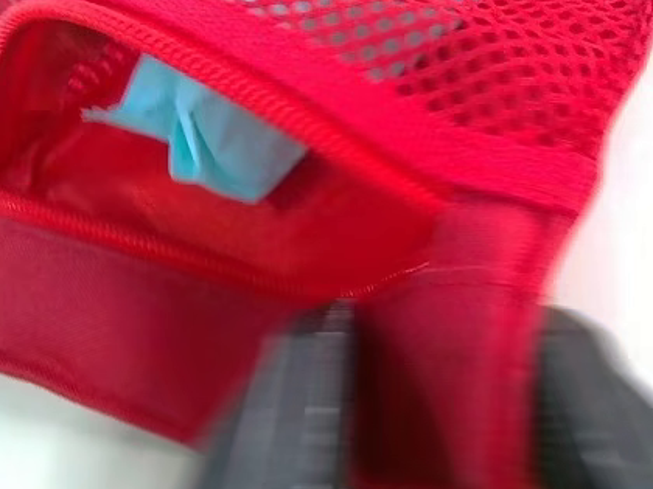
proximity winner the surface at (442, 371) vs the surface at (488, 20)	the surface at (442, 371)
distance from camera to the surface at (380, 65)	10 centimetres
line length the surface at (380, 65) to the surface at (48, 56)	6 centimetres
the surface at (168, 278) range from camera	11 centimetres
